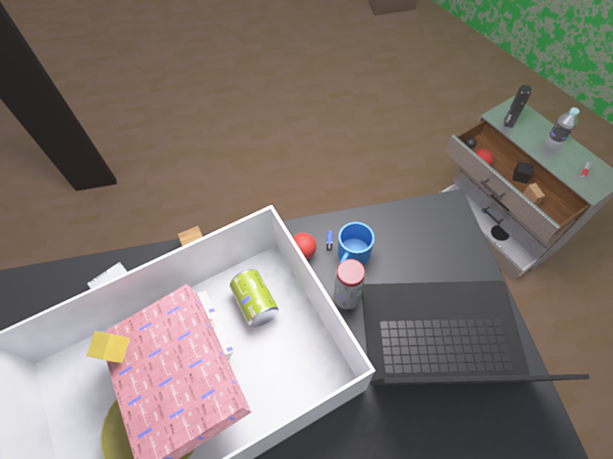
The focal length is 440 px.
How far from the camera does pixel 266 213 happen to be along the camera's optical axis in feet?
3.09

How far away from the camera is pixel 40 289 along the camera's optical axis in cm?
103.6

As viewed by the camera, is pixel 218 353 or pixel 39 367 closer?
pixel 218 353

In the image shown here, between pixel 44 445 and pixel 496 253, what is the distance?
72.78 inches

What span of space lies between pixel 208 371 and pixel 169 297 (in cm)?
18.0

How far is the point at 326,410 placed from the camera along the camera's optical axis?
2.738 feet

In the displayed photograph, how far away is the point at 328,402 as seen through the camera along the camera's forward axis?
76.3 cm

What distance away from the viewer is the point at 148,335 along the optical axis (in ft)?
2.77

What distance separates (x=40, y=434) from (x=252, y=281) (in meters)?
0.49

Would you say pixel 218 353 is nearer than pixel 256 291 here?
Yes

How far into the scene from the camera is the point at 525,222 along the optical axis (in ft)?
5.45

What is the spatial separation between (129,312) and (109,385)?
154 millimetres

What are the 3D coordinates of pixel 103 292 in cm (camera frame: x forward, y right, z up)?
(86.9, -40.5, -12.6)

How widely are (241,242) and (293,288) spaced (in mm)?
163

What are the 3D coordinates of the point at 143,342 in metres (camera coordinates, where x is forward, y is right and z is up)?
(0.837, -0.313, -0.217)

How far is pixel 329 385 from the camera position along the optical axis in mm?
904

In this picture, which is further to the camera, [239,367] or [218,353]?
[239,367]

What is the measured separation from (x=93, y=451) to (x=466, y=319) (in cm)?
81.3

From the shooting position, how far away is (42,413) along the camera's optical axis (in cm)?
87.8

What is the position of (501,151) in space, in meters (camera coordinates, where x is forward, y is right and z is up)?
(1.848, 0.828, 0.330)

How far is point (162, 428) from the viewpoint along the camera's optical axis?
0.75 m
